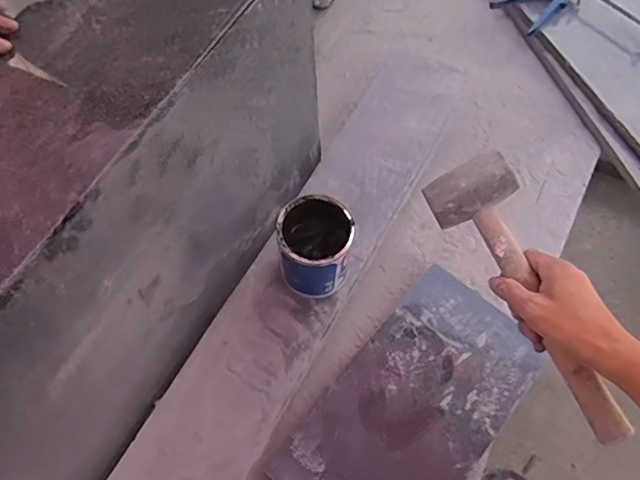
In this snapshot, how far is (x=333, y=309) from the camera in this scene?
723 mm

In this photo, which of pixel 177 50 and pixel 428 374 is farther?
pixel 428 374

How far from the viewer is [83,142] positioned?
1.424 ft

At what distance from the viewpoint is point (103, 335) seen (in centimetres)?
51.0

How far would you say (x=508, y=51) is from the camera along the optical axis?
1.09 m

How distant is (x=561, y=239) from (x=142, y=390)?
0.70 m

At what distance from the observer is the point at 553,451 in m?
1.39

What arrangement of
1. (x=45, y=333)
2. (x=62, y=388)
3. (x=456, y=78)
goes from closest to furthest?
(x=45, y=333) < (x=62, y=388) < (x=456, y=78)

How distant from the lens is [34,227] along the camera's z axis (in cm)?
39.3

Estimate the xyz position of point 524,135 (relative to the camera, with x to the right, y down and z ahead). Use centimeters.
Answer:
(39.2, -19.9, 96.4)

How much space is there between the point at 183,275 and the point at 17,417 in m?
0.24

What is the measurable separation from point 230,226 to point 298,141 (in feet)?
0.67

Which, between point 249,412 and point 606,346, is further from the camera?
point 249,412

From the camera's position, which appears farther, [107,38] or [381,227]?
[381,227]

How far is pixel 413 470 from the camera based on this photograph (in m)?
0.66

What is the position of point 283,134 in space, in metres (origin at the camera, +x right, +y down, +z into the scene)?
(-0.054, -0.155, 0.737)

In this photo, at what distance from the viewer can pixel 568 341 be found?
1.572ft

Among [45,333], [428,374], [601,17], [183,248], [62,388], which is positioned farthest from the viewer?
[601,17]

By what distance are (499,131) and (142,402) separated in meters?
0.80

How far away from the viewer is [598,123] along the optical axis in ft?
3.17

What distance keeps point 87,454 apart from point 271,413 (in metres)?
0.23

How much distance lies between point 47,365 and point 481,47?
1017 mm

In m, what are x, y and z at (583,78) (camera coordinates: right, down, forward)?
(0.517, -0.314, 0.995)
